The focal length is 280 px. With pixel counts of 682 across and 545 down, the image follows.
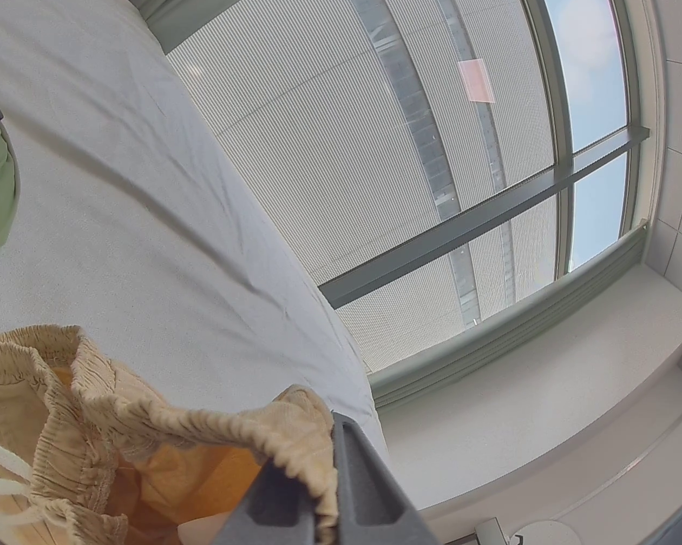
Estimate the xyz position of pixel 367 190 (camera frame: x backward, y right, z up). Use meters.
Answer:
(-1.306, 0.130, 0.393)

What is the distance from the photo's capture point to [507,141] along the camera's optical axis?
1301mm

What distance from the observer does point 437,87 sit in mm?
1096

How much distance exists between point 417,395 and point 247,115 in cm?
198.0

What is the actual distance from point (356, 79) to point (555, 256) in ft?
5.775

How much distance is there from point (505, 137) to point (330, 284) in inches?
48.81

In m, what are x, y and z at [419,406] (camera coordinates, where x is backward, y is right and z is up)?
(-1.906, 0.586, -0.980)

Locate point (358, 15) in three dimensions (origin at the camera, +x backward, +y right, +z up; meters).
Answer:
(-0.875, 0.089, 1.027)

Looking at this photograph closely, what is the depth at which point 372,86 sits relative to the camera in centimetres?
104.9

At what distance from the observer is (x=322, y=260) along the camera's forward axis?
57.75 inches

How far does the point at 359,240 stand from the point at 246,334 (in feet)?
3.346

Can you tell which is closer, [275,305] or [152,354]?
[152,354]

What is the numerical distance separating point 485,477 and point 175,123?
2344 millimetres

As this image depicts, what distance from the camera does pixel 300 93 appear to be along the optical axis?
39.62 inches

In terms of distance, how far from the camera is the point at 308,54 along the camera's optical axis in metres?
0.926

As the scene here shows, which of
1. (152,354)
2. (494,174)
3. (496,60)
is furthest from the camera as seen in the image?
(494,174)

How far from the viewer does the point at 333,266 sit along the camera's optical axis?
1.497m

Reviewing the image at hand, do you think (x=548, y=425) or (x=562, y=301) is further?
(x=562, y=301)

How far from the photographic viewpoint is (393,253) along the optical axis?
1.503 metres

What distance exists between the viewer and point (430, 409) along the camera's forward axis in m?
1.864

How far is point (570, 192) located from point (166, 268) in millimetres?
2046

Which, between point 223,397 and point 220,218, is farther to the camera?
point 220,218

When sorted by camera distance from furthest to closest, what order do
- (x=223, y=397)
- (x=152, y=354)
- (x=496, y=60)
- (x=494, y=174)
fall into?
1. (x=494, y=174)
2. (x=496, y=60)
3. (x=223, y=397)
4. (x=152, y=354)
